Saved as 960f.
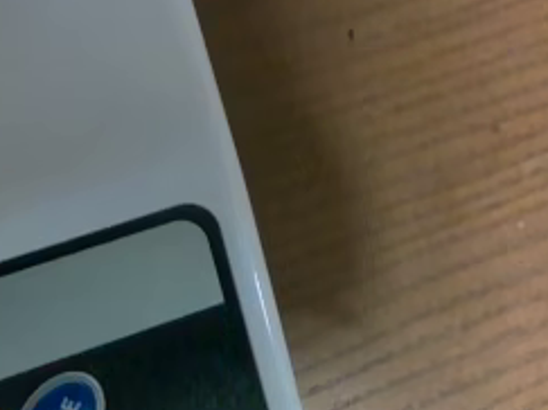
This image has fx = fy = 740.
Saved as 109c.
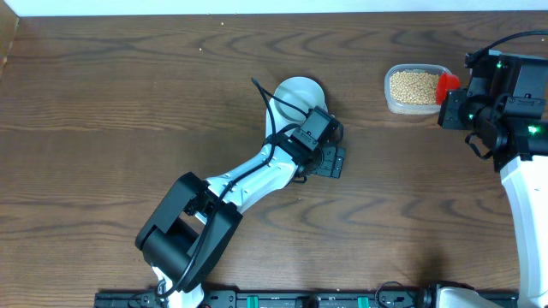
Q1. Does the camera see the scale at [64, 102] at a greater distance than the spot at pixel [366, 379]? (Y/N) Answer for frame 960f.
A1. N.

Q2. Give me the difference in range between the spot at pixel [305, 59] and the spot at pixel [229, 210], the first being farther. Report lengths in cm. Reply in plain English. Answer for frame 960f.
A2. Around 2.6cm, I think.

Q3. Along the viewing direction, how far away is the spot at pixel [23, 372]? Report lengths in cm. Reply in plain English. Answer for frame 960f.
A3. Estimated at 9.5cm.

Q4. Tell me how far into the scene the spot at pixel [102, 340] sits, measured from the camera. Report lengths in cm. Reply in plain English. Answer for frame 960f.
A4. I'd estimate 9.8cm.

